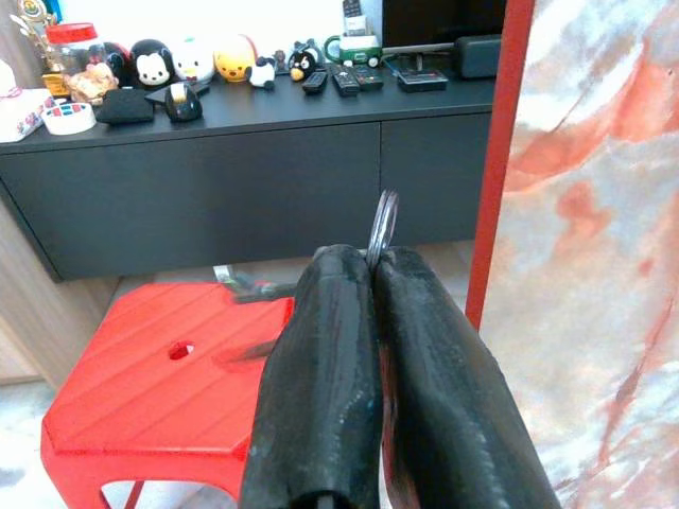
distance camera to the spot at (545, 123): 17.4 cm.
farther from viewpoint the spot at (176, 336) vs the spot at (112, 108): The spot at (112, 108).
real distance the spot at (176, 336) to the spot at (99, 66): 73.8 cm.
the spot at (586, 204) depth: 20.3 cm.
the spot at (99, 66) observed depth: 97.2 cm.
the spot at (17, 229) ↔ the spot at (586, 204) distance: 107.6 cm.
